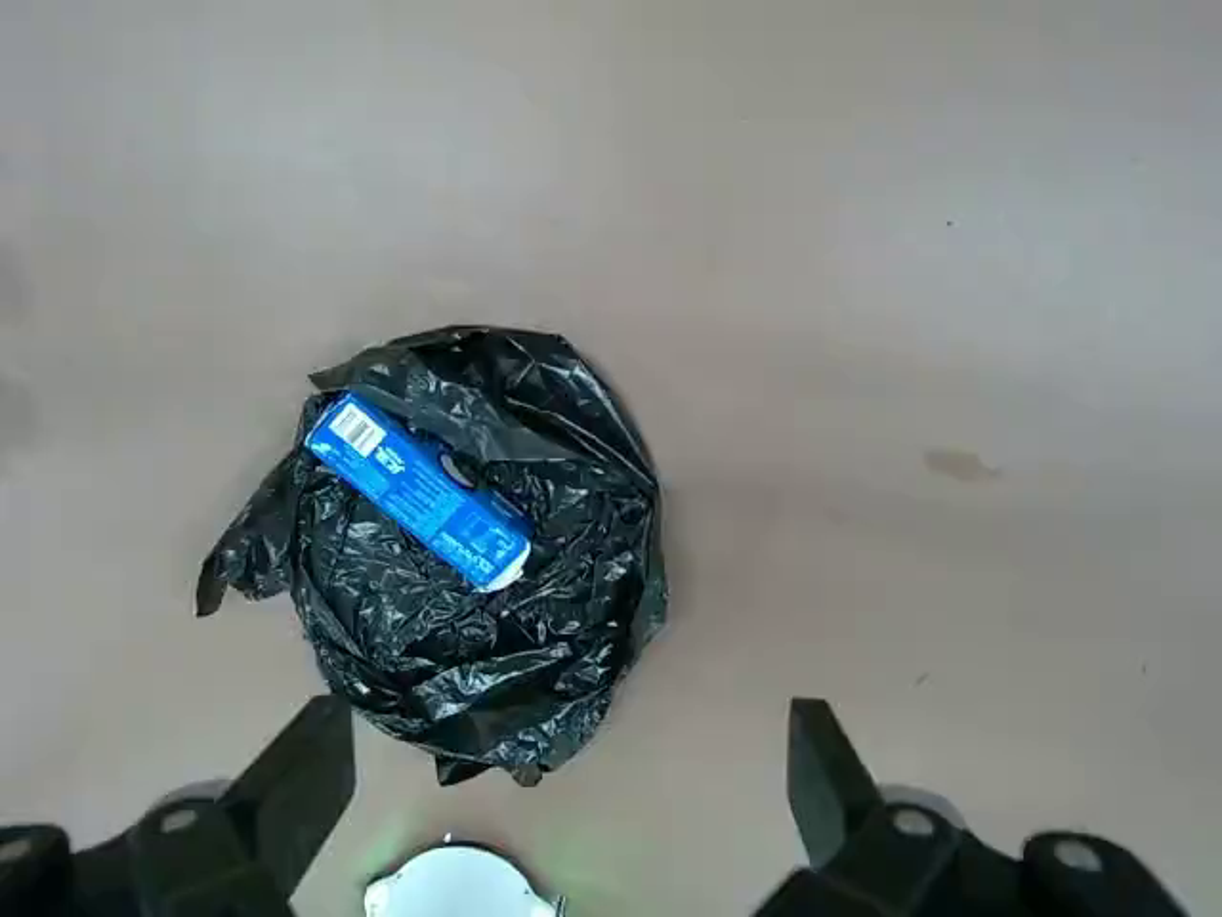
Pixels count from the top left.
**Question:** Using the blue packet at 472,530 as the anchor, which vertical direction in the image is the black bag at 499,679? Answer up or down.
**Answer:** down

**Question:** Is the blue packet at 472,530 too wide to grasp if the fingers open to 100mm?
**Answer:** no

